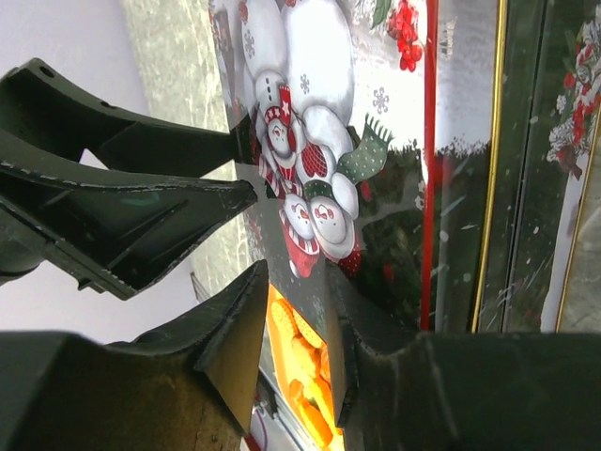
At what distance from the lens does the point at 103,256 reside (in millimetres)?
177

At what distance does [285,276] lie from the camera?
0.206 m

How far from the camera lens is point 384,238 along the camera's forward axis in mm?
111

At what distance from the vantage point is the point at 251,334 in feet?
0.352

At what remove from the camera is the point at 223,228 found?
1.674 feet

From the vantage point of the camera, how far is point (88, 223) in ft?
0.575

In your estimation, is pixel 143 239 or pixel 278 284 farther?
pixel 278 284

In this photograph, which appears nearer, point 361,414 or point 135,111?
point 361,414

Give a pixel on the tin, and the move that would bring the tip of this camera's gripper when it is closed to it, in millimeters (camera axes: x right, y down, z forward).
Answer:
[526,188], offset (63, -28, -53)

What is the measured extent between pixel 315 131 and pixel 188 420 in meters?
0.097

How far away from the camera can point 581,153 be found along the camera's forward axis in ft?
0.360

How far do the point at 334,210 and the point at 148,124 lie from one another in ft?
0.465

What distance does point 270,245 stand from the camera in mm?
212

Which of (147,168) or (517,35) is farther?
(147,168)

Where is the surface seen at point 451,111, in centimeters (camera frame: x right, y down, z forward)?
(3.1, -2.4, 8.0)

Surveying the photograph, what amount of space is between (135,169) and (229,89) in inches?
3.19

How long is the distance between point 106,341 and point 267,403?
42.8cm

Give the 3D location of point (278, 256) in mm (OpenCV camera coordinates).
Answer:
(-16, 18, 207)
